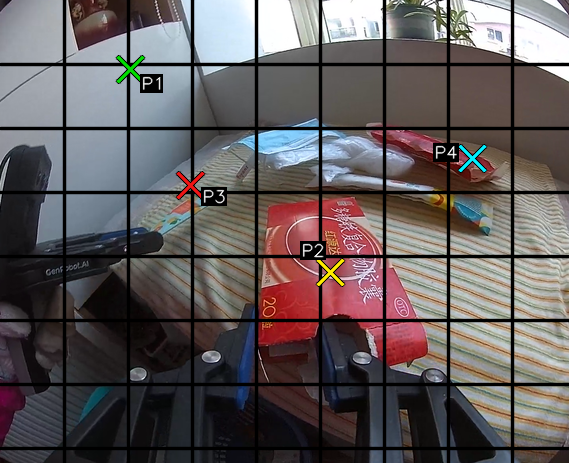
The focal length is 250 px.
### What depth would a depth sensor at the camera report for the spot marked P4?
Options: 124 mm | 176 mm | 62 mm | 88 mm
176 mm

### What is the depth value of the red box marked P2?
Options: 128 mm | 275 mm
128 mm

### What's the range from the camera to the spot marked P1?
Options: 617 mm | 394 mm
394 mm

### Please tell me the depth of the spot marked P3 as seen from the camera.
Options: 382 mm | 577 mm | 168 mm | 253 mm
382 mm

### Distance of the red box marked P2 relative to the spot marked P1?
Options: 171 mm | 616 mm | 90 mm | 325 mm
616 mm

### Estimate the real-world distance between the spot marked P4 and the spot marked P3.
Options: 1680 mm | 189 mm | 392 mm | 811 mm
392 mm

